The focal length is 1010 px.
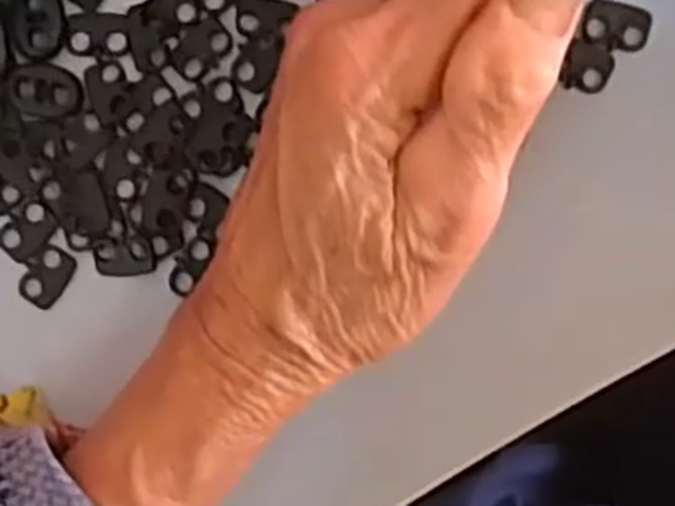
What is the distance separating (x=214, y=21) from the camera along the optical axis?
0.29 m

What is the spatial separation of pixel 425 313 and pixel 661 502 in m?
0.23

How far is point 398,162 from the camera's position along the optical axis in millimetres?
224

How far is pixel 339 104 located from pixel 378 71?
0.42 inches

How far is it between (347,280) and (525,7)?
0.07 m

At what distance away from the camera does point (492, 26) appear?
0.21 m

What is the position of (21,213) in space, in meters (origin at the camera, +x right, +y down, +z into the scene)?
(-0.092, -0.011, 0.290)

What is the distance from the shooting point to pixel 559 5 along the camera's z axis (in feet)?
0.71

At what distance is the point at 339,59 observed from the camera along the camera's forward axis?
0.22 m

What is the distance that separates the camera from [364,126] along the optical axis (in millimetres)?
220

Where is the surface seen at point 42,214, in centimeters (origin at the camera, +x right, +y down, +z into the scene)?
(-8.6, -1.1, 29.1)

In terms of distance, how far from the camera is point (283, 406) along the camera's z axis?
24.6cm

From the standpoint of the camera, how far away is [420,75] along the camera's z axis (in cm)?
21.8

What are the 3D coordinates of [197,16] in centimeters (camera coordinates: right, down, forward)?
(-4.0, -6.5, 28.9)

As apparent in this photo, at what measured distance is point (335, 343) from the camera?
0.24 meters
